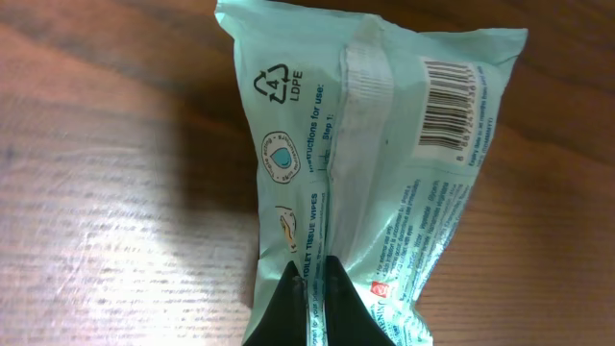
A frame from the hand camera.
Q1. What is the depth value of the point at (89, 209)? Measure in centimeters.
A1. 9.4 cm.

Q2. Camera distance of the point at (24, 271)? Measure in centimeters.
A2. 9.4 cm.

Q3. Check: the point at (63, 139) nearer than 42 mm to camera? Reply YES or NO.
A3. NO.

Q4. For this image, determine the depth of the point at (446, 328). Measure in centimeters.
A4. 14.9 cm.

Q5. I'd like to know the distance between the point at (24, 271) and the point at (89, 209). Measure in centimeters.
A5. 2.7 cm.

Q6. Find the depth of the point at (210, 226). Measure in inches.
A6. 4.2 in.

